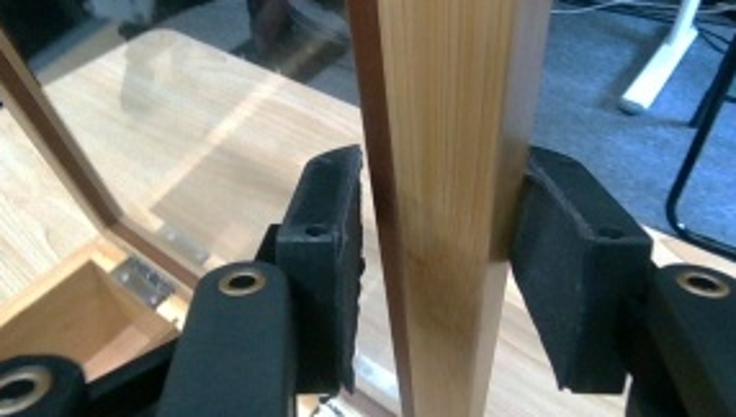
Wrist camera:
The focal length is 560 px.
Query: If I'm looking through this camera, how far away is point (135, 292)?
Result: 28.8 cm
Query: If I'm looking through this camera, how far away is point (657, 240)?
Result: 38.1 cm
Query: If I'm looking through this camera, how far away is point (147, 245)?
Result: 30.3 cm
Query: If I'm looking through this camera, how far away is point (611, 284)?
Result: 7.6 cm
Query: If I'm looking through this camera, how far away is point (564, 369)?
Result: 8.4 cm
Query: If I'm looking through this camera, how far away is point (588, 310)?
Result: 7.8 cm
